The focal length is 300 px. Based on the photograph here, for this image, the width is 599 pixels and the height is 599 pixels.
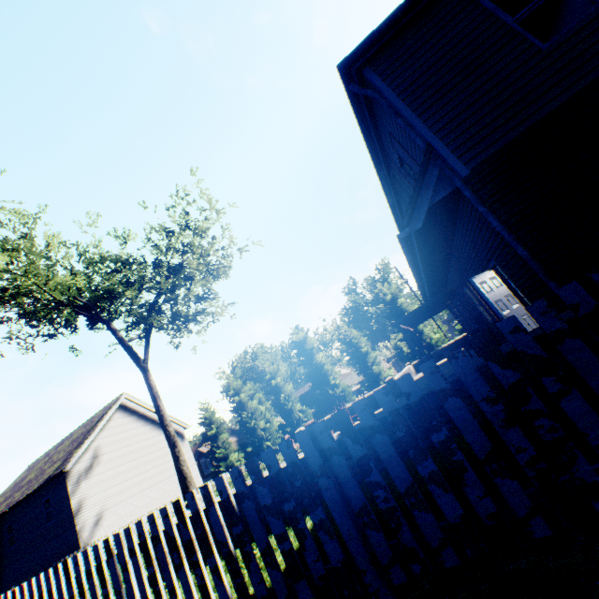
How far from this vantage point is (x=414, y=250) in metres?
6.58

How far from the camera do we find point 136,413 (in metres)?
25.9

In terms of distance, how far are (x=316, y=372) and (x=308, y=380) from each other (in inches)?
63.6

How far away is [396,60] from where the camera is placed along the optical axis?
19.6 ft

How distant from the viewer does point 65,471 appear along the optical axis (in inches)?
763

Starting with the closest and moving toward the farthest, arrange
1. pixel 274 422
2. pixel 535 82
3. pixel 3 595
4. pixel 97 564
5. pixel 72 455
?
1. pixel 97 564
2. pixel 3 595
3. pixel 535 82
4. pixel 72 455
5. pixel 274 422

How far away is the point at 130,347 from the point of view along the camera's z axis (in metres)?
18.6

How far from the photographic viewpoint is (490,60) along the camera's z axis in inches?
206

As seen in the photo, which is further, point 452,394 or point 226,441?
point 226,441

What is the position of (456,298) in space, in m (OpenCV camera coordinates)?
(8.18, -0.07, 15.63)

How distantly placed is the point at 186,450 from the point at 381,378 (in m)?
20.0

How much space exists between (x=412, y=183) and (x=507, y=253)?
3.89m

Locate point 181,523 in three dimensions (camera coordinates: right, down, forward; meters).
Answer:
(-1.20, 2.27, 3.04)

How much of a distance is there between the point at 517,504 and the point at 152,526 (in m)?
3.40

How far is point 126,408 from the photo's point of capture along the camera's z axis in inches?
1003

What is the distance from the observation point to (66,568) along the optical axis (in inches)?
144

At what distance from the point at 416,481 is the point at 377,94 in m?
6.93

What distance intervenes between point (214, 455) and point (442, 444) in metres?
40.4

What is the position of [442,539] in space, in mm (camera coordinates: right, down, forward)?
(1002, 1686, 2104)

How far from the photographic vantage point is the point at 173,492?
2453 centimetres

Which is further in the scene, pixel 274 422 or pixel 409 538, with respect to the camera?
pixel 274 422

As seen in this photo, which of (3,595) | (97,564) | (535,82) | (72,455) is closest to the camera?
(97,564)

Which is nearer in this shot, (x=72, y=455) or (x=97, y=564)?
(x=97, y=564)
